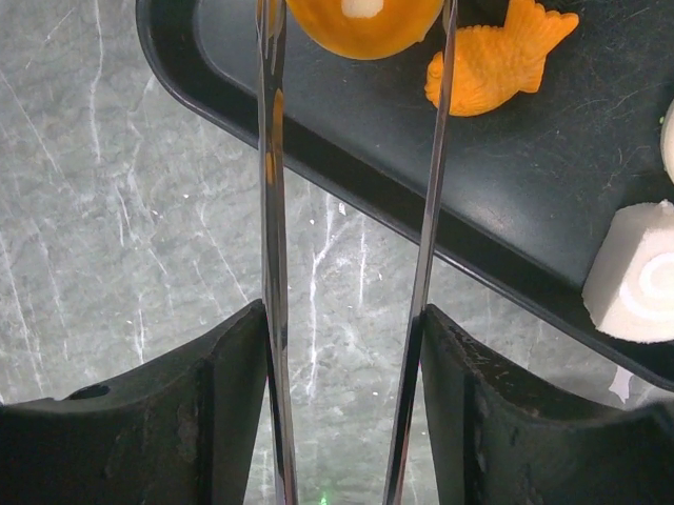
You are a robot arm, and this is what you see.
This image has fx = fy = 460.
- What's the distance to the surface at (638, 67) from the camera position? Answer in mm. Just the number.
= 184
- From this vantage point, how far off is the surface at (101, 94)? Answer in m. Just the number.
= 0.262
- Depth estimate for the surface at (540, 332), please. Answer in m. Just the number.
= 0.250
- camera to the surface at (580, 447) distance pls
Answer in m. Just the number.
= 0.044
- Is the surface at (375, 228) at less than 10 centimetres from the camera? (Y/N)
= N
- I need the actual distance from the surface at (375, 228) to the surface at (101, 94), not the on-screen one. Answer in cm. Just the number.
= 17.1
